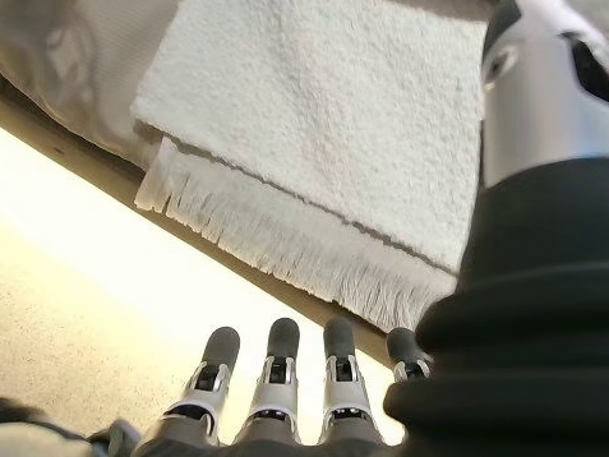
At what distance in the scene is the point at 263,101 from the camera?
1.012 feet

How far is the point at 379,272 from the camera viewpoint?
0.296m

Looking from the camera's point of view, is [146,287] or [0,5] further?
[146,287]

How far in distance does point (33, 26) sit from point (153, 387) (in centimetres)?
36.7

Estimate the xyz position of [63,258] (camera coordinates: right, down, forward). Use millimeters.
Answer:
(-300, 39, 499)

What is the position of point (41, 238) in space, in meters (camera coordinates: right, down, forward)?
(-0.331, 0.013, 0.506)

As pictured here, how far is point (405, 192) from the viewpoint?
0.288 m

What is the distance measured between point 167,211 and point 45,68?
14.6 cm

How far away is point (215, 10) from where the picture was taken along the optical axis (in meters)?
0.313

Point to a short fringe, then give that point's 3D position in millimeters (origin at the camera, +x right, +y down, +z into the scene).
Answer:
(275, 253), at (-22, 21, 314)

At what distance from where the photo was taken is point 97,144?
0.350 m

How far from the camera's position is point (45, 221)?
0.505 meters

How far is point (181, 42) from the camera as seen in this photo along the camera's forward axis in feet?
1.037

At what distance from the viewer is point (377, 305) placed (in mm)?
301

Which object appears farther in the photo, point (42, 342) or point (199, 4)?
point (42, 342)

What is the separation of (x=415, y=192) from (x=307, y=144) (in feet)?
0.291

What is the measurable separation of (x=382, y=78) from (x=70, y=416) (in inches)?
17.67
